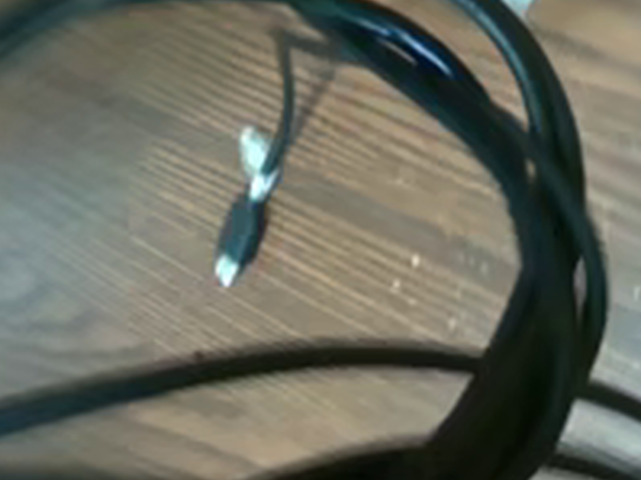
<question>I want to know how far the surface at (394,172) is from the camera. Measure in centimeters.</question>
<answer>28.9</answer>
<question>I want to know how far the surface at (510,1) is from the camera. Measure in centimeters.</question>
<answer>25.2</answer>
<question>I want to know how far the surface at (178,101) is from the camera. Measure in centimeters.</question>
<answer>34.2</answer>
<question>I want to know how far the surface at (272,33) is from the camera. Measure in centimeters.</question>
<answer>30.7</answer>
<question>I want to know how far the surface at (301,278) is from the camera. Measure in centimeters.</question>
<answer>32.4</answer>
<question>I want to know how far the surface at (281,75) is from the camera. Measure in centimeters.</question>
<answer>30.8</answer>
